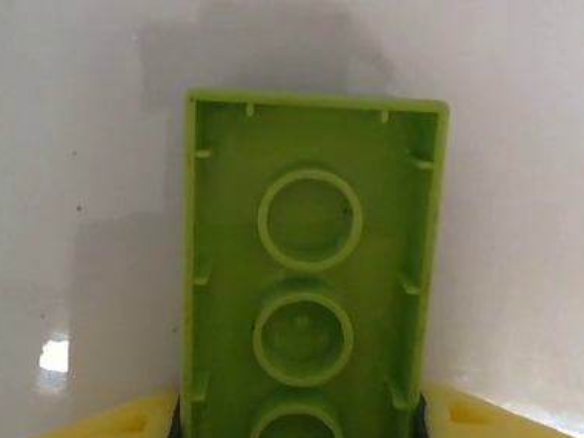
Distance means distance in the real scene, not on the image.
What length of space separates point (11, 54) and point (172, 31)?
0.02 metres

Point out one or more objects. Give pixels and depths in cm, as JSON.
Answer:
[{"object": "lime-green rectangular plastic brick", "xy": [309, 320], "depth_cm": 7.9}]

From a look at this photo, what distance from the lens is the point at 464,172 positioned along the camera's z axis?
0.09 meters

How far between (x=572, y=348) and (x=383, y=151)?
0.160ft

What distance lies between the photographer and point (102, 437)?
0.247 feet

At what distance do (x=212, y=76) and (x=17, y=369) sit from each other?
0.169 ft

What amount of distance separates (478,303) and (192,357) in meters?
0.04

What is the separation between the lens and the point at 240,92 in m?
0.07

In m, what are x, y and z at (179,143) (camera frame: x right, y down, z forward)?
(-0.016, -0.010, 0.083)

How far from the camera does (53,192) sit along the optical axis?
0.274ft

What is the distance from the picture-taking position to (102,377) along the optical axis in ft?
0.30

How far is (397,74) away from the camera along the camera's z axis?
84 mm

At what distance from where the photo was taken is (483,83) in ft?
0.28

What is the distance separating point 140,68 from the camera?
0.08 meters

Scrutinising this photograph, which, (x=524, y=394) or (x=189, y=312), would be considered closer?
(x=189, y=312)

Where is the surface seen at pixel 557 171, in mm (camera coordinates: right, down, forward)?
(39, -7, 89)
